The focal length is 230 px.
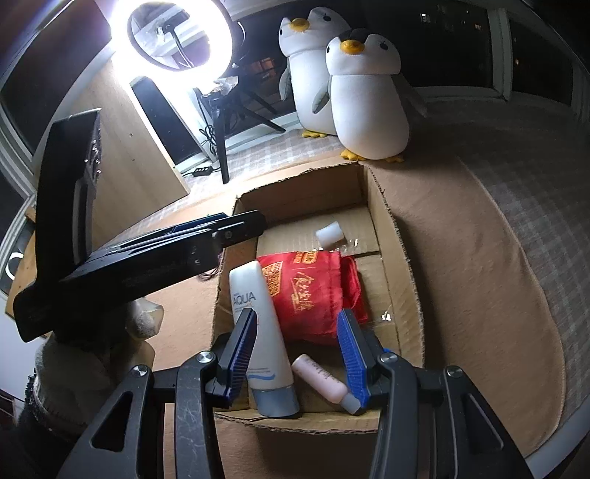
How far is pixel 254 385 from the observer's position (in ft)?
0.572

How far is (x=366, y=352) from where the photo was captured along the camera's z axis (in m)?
0.081

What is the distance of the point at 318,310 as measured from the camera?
0.612 ft

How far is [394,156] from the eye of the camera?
0.312 m

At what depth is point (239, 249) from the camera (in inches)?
10.54

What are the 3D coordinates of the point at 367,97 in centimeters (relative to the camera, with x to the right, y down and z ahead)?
(9.4, -20.7, 23.5)

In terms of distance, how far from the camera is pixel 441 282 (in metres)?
0.205

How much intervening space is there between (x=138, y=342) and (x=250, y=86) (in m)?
0.525

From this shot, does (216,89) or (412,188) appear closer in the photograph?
(412,188)

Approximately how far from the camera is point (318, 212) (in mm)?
304

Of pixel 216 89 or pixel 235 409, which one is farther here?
pixel 216 89

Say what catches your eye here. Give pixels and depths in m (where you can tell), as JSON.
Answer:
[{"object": "small white bottle", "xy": [330, 232], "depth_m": 0.260}, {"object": "pink bottle", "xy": [321, 378], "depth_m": 0.176}, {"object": "open cardboard box", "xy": [391, 236], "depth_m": 0.197}, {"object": "white AQUA tube", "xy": [262, 324]}, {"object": "red pouch", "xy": [310, 291], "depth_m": 0.198}]

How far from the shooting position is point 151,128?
1.202 feet

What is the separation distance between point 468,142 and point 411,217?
0.244 meters

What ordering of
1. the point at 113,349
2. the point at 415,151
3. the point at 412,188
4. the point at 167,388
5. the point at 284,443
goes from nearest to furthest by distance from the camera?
the point at 167,388, the point at 113,349, the point at 284,443, the point at 412,188, the point at 415,151

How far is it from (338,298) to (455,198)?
0.223 meters

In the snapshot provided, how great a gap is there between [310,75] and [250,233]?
0.342 metres

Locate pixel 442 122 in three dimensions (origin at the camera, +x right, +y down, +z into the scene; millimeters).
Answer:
(307, -279, 343)
